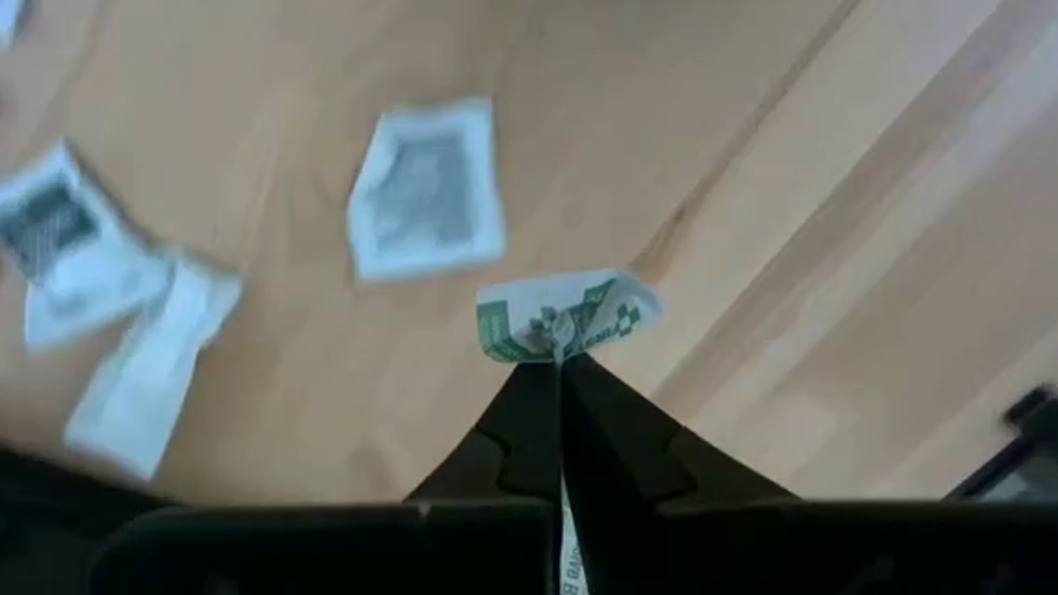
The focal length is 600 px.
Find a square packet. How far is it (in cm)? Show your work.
Pixel: (95, 276)
Edge pixels: (13, 175), (108, 322)
Size in the image = sqrt((108 - 13)^2 + (322 - 175)^2) = 175 px
Physical size ≈ 5.3 cm
Distance = focal length * physical size / size in the image = 600 * 5.3 / 175 = 18.2 cm
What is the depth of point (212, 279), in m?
0.204
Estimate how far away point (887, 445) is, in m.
0.283
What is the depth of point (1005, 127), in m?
0.217
